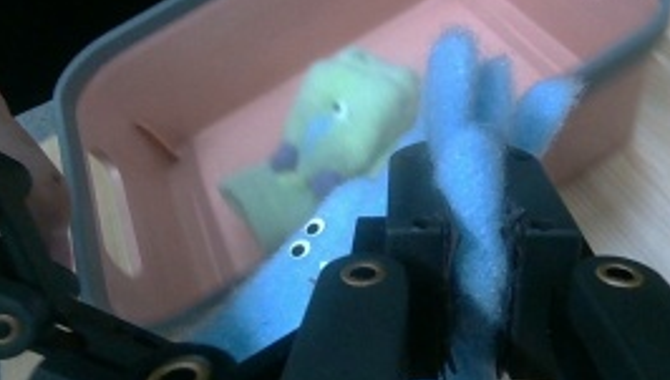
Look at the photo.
> Please report the distance between the lens and the green plush toy @ (x=331, y=134). No need to be exact.
About 11 inches.
> which one is more distant the spot at pixel (x=580, y=207) or the spot at pixel (x=21, y=1)
That would be the spot at pixel (x=21, y=1).
> Compute the depth of the spot at pixel (x=633, y=275) in camera coordinates. No need to be exact.
It's 3 inches away.
> What is the distance between the camera and the spot at pixel (x=222, y=91)? No need to be exact.
About 14 inches from the camera.
> Tell me the distance from the viewpoint to the spot at pixel (x=122, y=227). No need to be exact.
About 12 inches.
> Report the depth value at the spot at pixel (x=94, y=49). No need to be exact.
Approximately 12 inches.
> Range to the spot at pixel (x=643, y=366)? No need to be exact.
It's about 2 inches away.
